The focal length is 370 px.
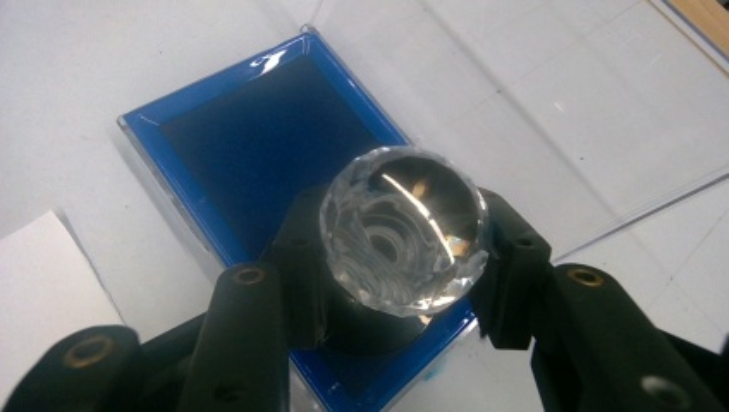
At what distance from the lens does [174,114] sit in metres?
0.136

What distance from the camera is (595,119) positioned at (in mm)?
198

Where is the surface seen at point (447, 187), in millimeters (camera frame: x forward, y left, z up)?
(92, -21, 5)

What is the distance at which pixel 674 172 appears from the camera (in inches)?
7.72

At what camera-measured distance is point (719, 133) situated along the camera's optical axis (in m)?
0.213

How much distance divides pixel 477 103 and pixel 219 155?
0.124 metres

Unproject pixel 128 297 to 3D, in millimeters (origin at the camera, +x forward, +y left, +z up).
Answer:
(127, 80, -31)

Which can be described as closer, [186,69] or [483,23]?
[186,69]

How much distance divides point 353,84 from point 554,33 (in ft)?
0.458

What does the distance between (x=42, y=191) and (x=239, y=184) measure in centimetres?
7.1

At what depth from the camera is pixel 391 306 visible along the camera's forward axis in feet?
0.271

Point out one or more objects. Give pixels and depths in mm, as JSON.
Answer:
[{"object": "blue tray", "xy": [258, 136], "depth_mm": 140}]

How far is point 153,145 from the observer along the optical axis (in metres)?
0.131

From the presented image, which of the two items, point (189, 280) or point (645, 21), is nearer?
point (189, 280)

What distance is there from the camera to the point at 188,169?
131 mm

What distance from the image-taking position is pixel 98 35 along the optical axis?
0.157 m

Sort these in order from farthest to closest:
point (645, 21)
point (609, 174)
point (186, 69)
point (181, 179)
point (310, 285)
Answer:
point (645, 21) → point (609, 174) → point (186, 69) → point (181, 179) → point (310, 285)

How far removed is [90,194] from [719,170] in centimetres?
30.3
